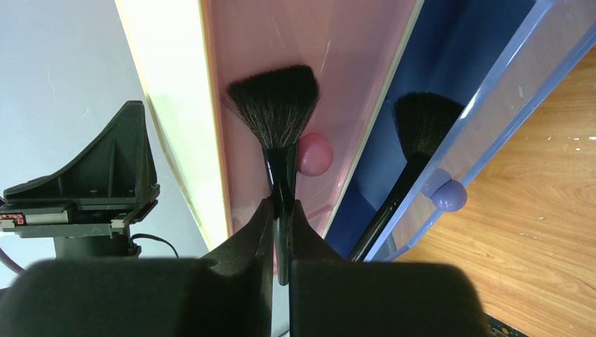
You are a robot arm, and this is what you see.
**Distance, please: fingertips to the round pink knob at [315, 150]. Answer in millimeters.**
My estimate: 32 mm.

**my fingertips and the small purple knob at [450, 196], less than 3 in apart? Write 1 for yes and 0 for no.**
0

